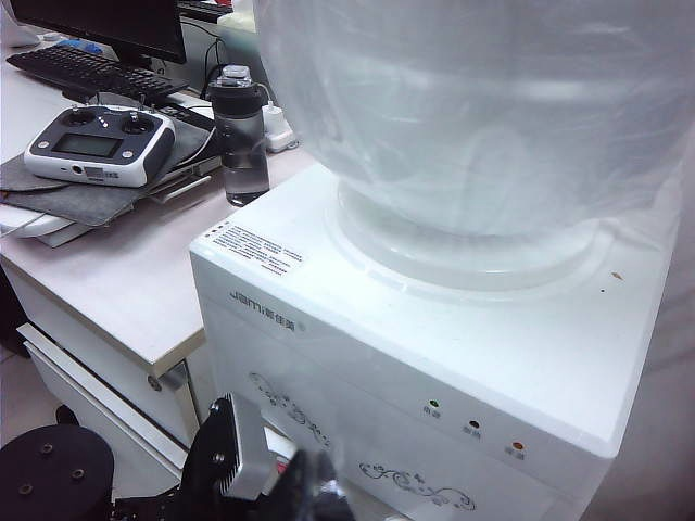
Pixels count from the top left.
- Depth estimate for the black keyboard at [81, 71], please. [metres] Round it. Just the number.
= 1.02
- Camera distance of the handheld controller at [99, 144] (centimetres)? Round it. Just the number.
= 69
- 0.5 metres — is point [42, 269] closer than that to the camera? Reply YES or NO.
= NO
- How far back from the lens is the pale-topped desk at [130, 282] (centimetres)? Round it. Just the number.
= 64
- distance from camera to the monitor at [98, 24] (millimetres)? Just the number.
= 968
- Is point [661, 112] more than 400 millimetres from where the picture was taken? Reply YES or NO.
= NO
